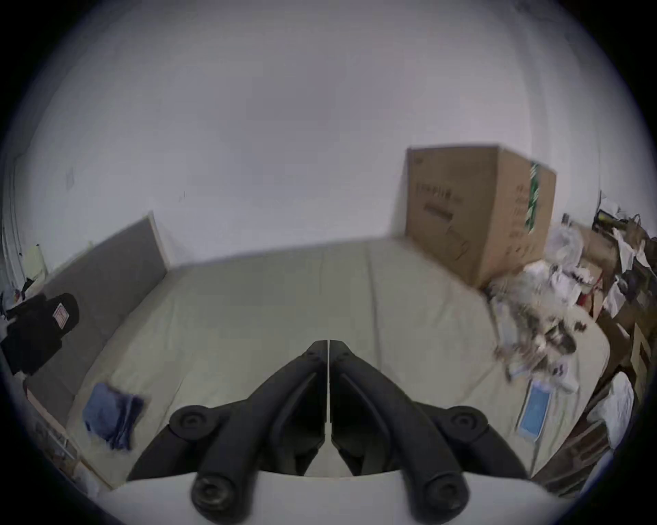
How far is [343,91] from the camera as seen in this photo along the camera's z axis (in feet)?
2.356

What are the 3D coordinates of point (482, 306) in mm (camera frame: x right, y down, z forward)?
(503, 141, 492)

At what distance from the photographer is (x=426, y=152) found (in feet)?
2.403

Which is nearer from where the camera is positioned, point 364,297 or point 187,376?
point 187,376

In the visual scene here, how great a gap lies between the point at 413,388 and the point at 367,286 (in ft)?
1.262

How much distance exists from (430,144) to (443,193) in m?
0.434

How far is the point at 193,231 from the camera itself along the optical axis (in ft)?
3.063

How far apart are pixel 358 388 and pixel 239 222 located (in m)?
1.051

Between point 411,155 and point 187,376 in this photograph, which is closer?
point 187,376

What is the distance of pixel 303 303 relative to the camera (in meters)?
0.614

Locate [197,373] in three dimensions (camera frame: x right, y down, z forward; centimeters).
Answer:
(-33.3, 28.2, 37.1)

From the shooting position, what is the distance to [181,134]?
2.228 ft

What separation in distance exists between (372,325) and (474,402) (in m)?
0.327

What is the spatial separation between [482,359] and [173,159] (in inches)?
59.36

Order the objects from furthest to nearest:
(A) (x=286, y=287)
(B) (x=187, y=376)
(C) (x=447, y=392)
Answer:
(A) (x=286, y=287), (B) (x=187, y=376), (C) (x=447, y=392)

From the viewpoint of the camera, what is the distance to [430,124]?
814 millimetres

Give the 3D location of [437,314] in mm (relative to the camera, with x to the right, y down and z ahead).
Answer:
(320, 153, 501)

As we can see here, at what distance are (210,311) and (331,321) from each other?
0.431 metres

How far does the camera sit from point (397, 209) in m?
1.041

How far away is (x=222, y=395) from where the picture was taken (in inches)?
12.80

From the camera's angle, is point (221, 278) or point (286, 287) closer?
point (286, 287)

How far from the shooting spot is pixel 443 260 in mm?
747

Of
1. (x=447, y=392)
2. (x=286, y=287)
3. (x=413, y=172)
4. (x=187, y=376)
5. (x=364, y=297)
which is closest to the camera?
(x=447, y=392)
